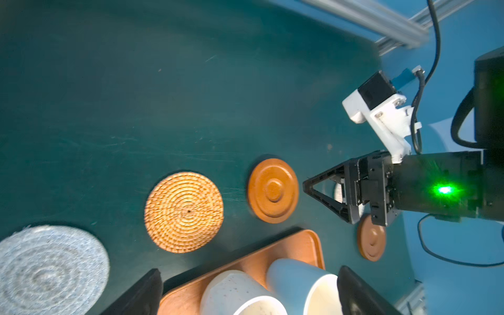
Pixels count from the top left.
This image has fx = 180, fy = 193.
Considering the tan rattan coaster @ [184, 207] and the grey-white woven coaster @ [55, 266], the one nearest the gripper tips turns out to be the tan rattan coaster.
To line up with the blue cup @ [303, 285], the gripper must shift right.
The along-axis distance from the fingertips to the blue cup @ [303, 285] works out to 0.081 meters.
